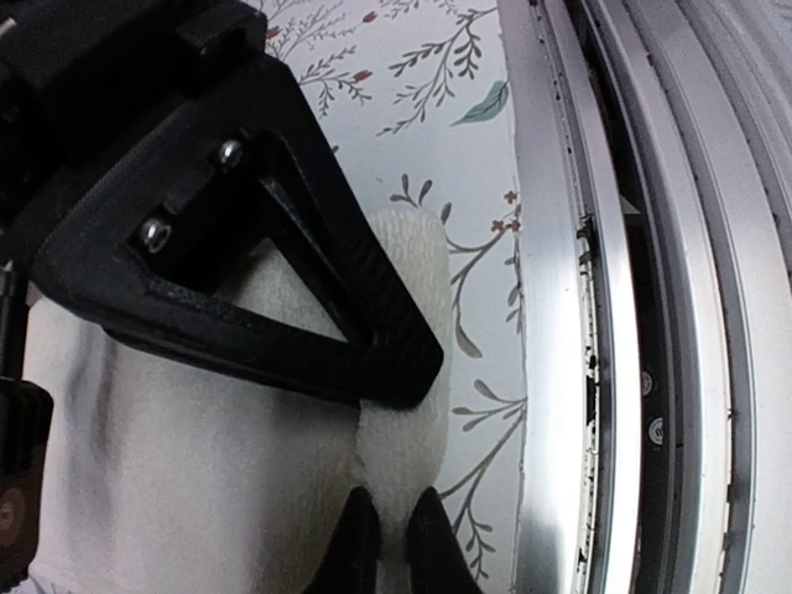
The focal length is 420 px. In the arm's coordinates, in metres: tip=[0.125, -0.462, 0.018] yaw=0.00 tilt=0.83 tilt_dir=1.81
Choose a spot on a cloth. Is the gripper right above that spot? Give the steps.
Cloth: pixel (193, 482)
Going straight down, the gripper lands at: (396, 502)
Error right in the picture ≈ -0.071 m
Error up in the picture ≈ -0.001 m
Picture right, in the arm's axes = (cos(yaw), sin(yaw)) = (cos(0.00), sin(0.00)) = (1.000, 0.000)
Picture up, in the arm's axes = (-sin(yaw), cos(yaw)) = (0.000, 1.000)
Move = error right × picture right + error up × picture up = -0.071 × (1.000, 0.000) + (-0.001) × (0.000, 1.000) = (-0.071, -0.001) m
Target = tip + move = (0.125, -0.462) + (-0.071, -0.001) = (0.054, -0.463) m
Length of the move = √((-0.071)² + (-0.001)²) = 0.071 m
Lined up (within 0.02 m)? 0.071 ≥ 0.02, so no
